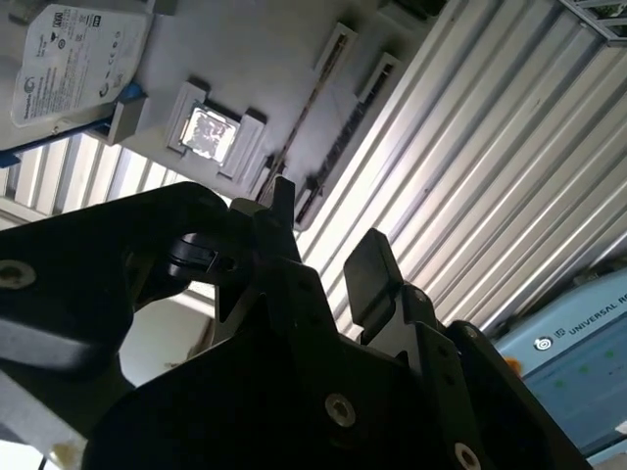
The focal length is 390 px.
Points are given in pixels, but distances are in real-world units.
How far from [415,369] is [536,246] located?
325 millimetres

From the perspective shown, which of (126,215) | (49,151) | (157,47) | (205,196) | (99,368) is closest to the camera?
(99,368)

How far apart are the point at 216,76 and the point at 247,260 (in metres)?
0.220

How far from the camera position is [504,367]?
0.100m

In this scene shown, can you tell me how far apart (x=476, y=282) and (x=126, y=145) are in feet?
1.100

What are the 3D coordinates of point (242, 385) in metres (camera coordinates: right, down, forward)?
(-0.013, 0.027, 0.069)

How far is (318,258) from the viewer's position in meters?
0.363

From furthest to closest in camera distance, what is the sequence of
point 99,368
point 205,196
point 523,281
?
point 523,281 > point 205,196 > point 99,368

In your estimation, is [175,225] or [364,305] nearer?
[175,225]

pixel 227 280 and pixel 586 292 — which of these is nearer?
pixel 227 280

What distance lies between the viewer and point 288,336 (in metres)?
0.074

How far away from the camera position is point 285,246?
0.353 feet

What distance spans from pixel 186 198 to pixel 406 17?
22.9 cm

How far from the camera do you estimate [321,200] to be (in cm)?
30.1

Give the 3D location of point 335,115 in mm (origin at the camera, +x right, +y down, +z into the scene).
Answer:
(17, -90, 292)

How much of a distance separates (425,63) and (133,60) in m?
0.206

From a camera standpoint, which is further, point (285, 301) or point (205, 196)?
point (205, 196)

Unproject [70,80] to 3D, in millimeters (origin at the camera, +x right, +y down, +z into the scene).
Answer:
(-131, -83, 206)

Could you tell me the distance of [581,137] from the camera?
1.003ft

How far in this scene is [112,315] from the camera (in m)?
0.067

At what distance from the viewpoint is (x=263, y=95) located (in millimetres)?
287

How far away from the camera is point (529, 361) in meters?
0.375

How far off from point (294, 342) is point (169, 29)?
0.891ft
